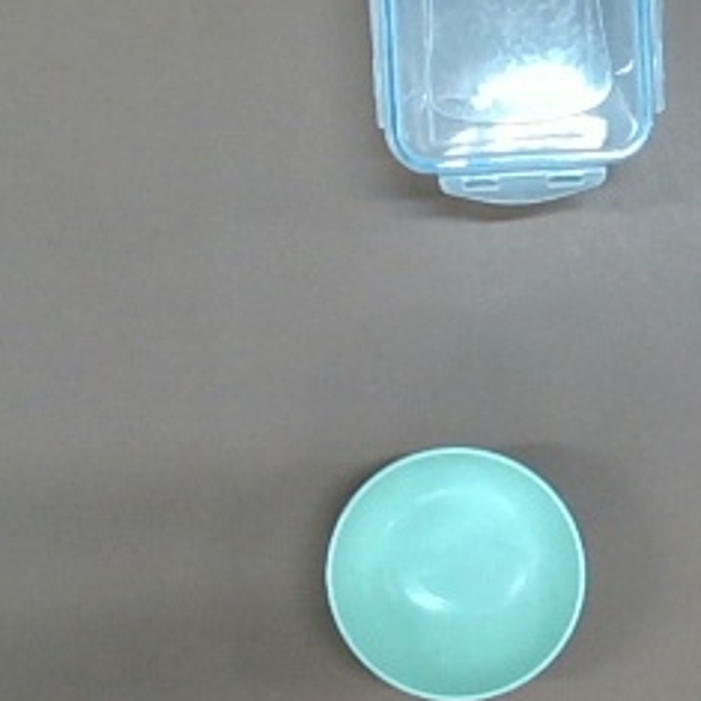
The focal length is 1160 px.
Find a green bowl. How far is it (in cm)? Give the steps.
Position in the image: (457, 556)
Edge pixels: (326, 574), (583, 574)
Apparent span = 583 - 326 = 257 px
True span ≈ 13.9 cm
Distance from the camera = focal length × true span / apparent span = 1160 × 13.9 / 257 = 62.7 cm
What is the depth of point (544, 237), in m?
0.64
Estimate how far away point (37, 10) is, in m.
0.63
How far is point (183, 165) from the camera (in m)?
0.63
